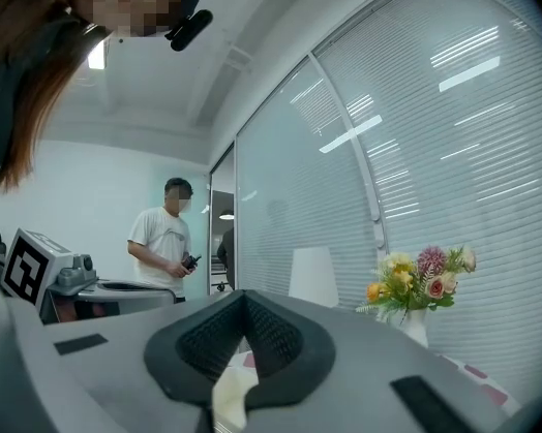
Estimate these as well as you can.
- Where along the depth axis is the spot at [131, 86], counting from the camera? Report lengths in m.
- About 1.430 metres
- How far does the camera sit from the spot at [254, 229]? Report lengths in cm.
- About 118.4 centimetres
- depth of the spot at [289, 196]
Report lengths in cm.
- About 94.0 centimetres
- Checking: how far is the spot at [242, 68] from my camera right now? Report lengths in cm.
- About 166.5 centimetres
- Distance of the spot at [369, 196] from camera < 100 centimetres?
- Yep
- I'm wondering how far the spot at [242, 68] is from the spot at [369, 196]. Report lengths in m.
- About 2.395 metres
